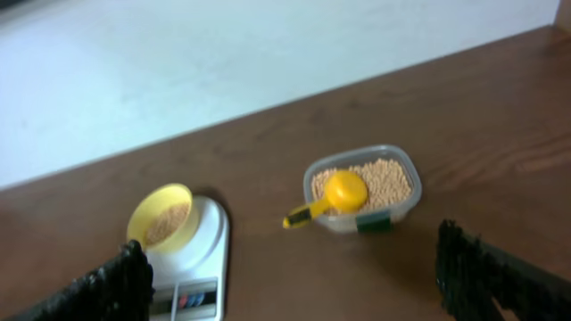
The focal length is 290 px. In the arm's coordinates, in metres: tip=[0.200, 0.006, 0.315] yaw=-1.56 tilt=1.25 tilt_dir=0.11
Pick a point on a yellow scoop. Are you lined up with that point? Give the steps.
Yellow scoop: pixel (345, 187)
Going straight down, the gripper lands: below the image
Error right in the image ≈ 0.022 m
Error up in the image ≈ 0.228 m
Image right, in the arm's axes = (cos(yaw), sin(yaw)) = (cos(-1.56), sin(-1.56)) = (0.011, -1.000)
Image up, in the arm's axes = (-sin(yaw), cos(yaw)) = (1.000, 0.011)
Move = error right * image right + error up * image up = 0.022 * (0.011, -1.000) + 0.228 * (1.000, 0.011) = (0.228, -0.019) m
New position = tip + move = (0.200, 0.006) + (0.228, -0.019) = (0.428, -0.013) m
Length of the move = sqrt(0.228^2 + (-0.019)^2) = 0.229 m
Lined up (within 0.02 m)? 0.229 >= 0.02, so no
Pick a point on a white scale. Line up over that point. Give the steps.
White scale: pixel (189, 277)
Going straight down, the gripper lands: below the image
Error right in the image ≈ -0.240 m
Error up in the image ≈ 0.153 m
Image right, in the arm's axes = (cos(yaw), sin(yaw)) = (cos(-1.56), sin(-1.56)) = (0.011, -1.000)
Image up, in the arm's axes = (-sin(yaw), cos(yaw)) = (1.000, 0.011)
Move = error right * image right + error up * image up = -0.240 * (0.011, -1.000) + 0.153 * (1.000, 0.011) = (0.150, 0.242) m
New position = tip + move = (0.200, 0.006) + (0.150, 0.242) = (0.350, 0.248) m
Length of the move = sqrt(0.150^2 + 0.242^2) = 0.285 m
Lined up already (within 0.02 m)? 0.285 >= 0.02, so no
